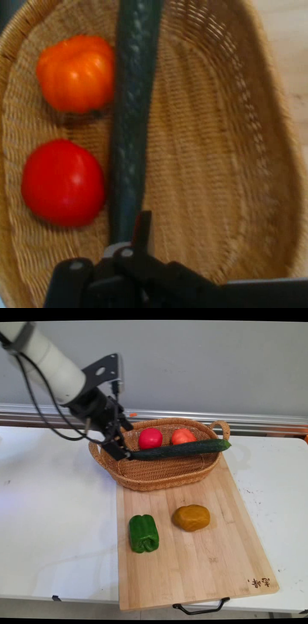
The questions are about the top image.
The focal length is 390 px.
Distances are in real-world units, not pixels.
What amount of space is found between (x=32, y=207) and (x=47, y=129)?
0.329 ft

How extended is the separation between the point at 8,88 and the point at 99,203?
0.15m

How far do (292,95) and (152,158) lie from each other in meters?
0.15

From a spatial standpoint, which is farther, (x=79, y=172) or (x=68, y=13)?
(x=68, y=13)

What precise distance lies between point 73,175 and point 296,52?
242 mm

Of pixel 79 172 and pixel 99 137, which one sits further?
pixel 99 137

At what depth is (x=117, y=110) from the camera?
1.115ft

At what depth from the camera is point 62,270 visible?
121 mm

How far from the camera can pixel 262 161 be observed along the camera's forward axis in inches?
13.38

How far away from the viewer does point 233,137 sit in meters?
0.36

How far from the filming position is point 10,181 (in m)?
0.36

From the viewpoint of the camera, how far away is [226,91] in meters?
0.38

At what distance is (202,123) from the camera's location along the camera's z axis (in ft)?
1.23

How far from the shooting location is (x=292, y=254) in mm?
283

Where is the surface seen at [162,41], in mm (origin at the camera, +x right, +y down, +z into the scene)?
(9, -118, 408)

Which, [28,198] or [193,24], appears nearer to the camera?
[28,198]

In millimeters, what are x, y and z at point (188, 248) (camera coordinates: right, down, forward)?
(32, 85, 351)

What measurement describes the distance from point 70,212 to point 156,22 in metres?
0.18

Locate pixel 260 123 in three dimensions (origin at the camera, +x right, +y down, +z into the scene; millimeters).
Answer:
(94, -26, 341)

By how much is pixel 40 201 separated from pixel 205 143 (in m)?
0.16

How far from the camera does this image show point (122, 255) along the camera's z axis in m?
0.13
